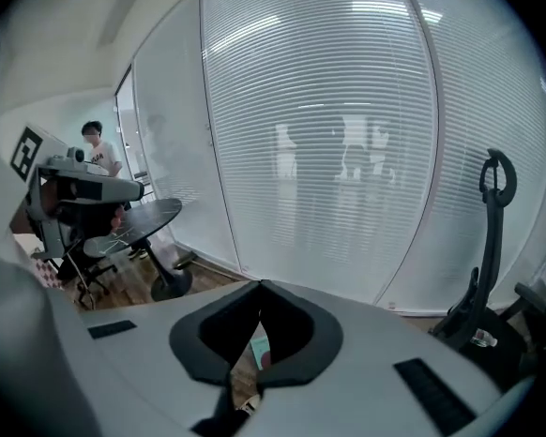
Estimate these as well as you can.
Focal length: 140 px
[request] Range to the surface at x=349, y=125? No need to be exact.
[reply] I'd estimate 0.48 metres.
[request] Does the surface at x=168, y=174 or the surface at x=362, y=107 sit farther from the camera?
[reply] That would be the surface at x=168, y=174.
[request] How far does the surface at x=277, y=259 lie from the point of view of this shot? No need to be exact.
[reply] It's 1.02 metres away.
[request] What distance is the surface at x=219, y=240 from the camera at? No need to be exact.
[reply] I'd estimate 1.21 metres.
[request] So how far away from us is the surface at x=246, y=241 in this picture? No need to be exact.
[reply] Roughly 1.07 metres.
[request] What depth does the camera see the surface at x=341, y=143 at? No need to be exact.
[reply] Maybe 0.53 metres.
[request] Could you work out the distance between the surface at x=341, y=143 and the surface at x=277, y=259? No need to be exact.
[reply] I'd say 0.82 metres.
